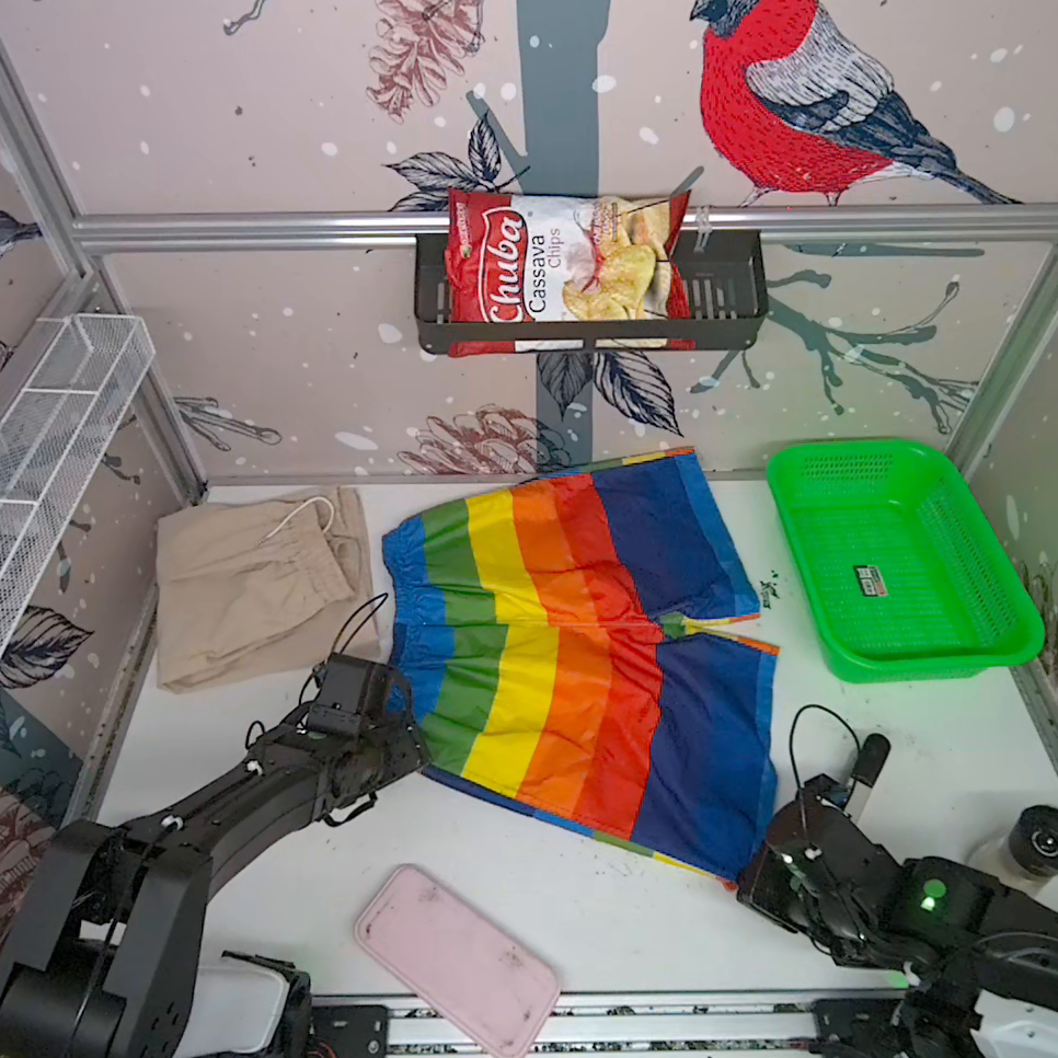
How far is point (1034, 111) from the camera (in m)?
0.893
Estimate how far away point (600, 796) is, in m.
0.899
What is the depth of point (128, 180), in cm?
93.3
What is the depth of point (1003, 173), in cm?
93.8
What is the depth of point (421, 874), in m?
0.838
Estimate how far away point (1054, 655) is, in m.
1.044
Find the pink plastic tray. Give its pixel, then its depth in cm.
(452, 958), 77.6 cm
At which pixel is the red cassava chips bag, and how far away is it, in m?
(513, 256), 0.905 m
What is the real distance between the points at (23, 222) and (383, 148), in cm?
41.8
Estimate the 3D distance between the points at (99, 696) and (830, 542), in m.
1.032
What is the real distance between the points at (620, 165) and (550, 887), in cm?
82.9
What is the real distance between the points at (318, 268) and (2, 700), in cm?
62.6
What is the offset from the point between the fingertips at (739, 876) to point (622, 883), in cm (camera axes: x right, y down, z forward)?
-12.3, 1.0, 0.6
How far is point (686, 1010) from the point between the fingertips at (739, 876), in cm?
14.0
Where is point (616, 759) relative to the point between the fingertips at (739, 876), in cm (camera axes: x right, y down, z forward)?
-12.1, -9.8, 9.5
